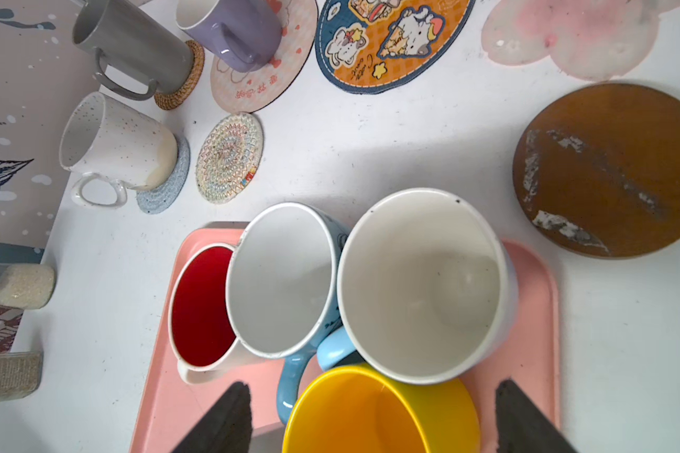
<question>Does dragging the brown disc located at (616, 170) leftward take it away from the middle of the image?</question>
<answer>no</answer>
<question>If a crop box centered on the yellow cup located at (377, 442) were slid until it was centered on the brown disc located at (616, 170), would it slide right or left?</question>
<answer>right</answer>
<question>If the screen darkens row by row starting at the bottom, which of the yellow cup located at (377, 442) or the brown disc located at (616, 170) goes dark first?</question>
<answer>the yellow cup</answer>
